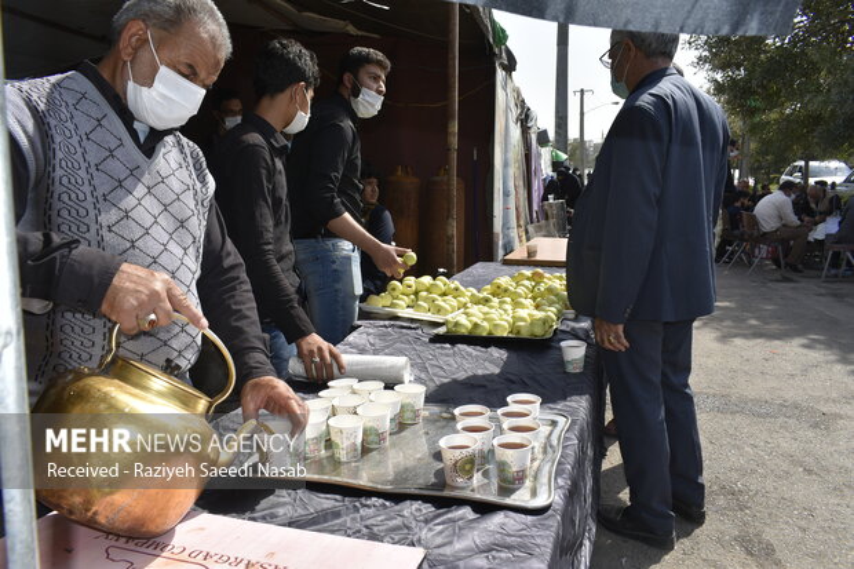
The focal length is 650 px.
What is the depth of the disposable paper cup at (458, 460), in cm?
141.5
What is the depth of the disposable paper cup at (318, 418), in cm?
161.1
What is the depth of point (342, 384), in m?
1.896
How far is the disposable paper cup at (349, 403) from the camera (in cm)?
167.8
